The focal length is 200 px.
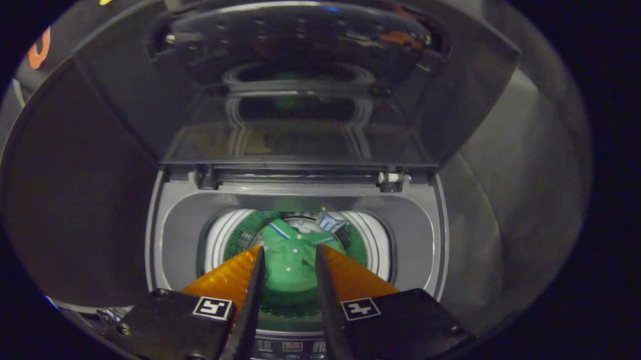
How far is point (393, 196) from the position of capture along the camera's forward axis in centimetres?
19.9

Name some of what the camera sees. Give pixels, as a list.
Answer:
- washing machine (422,235)

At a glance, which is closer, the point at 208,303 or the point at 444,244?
the point at 208,303

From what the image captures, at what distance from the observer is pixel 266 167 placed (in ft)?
0.615

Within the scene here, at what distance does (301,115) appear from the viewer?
13.7 cm

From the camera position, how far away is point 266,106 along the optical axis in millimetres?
127

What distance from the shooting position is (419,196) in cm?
21.5

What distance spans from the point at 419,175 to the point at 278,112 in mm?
181

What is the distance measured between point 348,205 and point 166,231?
0.658 ft

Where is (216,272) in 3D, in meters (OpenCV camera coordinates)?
(-0.057, 0.063, 0.094)

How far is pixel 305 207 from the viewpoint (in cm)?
21.1

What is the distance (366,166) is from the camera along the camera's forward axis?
0.655 ft

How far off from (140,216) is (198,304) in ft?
0.765

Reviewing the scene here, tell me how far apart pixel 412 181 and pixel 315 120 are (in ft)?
0.479

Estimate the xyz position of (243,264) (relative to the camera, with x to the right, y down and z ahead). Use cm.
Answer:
(-4.6, 6.2, 11.2)

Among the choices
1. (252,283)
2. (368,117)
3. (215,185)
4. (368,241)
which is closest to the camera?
(252,283)

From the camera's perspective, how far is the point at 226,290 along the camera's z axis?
0.256ft

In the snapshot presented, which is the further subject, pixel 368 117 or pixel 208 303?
pixel 368 117
